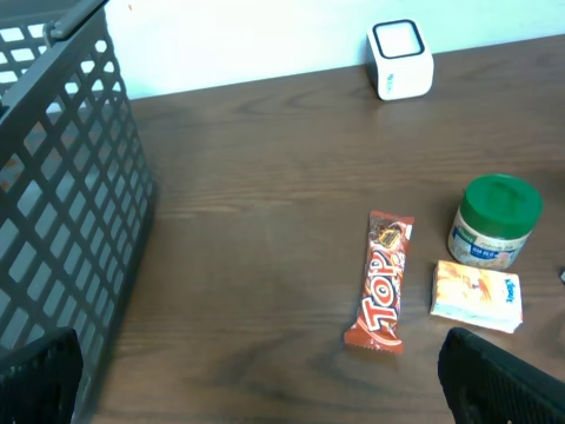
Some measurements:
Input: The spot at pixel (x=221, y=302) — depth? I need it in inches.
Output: About 16.8 in.
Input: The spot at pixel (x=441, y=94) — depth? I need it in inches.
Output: About 25.6 in.
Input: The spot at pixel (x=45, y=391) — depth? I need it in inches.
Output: About 3.2 in.
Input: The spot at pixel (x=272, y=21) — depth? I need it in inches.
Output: About 26.8 in.
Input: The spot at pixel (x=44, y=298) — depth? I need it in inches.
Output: About 10.4 in.
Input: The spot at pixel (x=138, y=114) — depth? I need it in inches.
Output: About 28.2 in.
